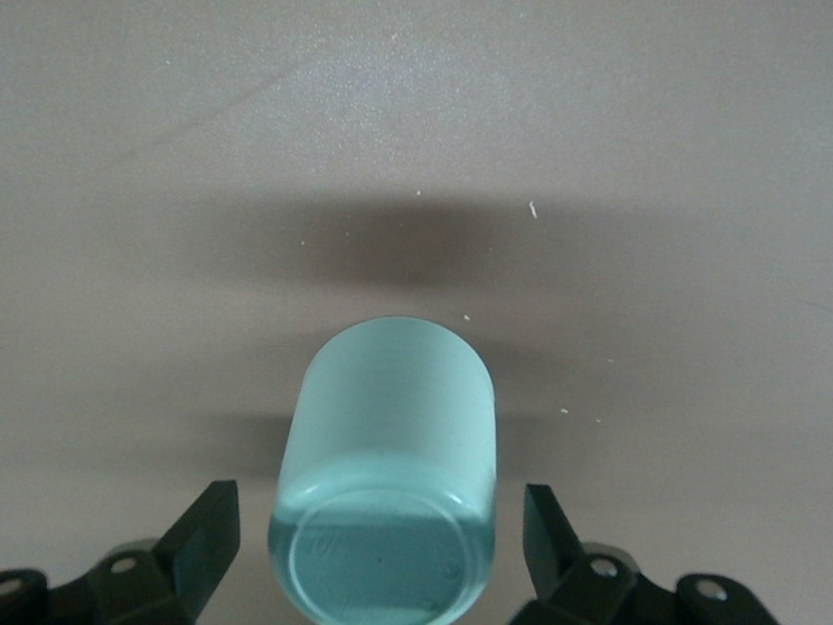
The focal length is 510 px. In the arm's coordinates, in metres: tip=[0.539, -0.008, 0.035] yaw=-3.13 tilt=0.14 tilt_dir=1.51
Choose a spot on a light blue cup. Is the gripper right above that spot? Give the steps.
Light blue cup: pixel (383, 524)
Going straight down, the gripper lands at: (386, 497)
Offset right in the image ≈ 0.002 m
Offset up in the image ≈ 0.025 m (measured parallel to the ground, though from here the point appears below the landing spot)
Image right, in the arm's axes = (cos(yaw), sin(yaw)) = (cos(-3.13), sin(-3.13)) = (-1.000, -0.012)
Image up, in the arm's axes = (-sin(yaw), cos(yaw)) = (0.012, -1.000)
Move = offset right × image right + offset up × image up = 0.002 × (-1.000, -0.012) + 0.025 × (0.012, -1.000) = (-0.002, -0.025) m
New position = tip + move = (0.539, -0.008) + (-0.002, -0.025) = (0.537, -0.033) m
Distance to move = √((-0.002)² + (-0.025)²) = 0.025 m
Lined up (within 0.02 m)? 0.025 ≥ 0.02, so no
